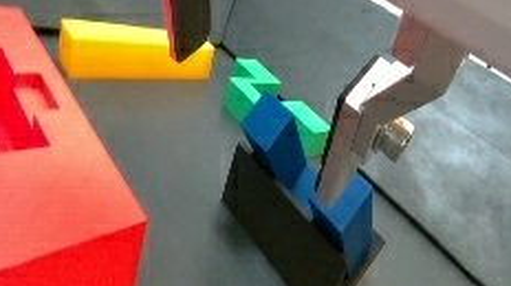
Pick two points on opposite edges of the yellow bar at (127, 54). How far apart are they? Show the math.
Physical size: about 19.6 cm
Endpoints: (60, 47), (209, 63)
Size in the image = sqrt((209 - 60)^2 + (63 - 47)^2) = 150 px
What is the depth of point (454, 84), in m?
0.467
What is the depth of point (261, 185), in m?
0.287
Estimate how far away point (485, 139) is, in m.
0.430
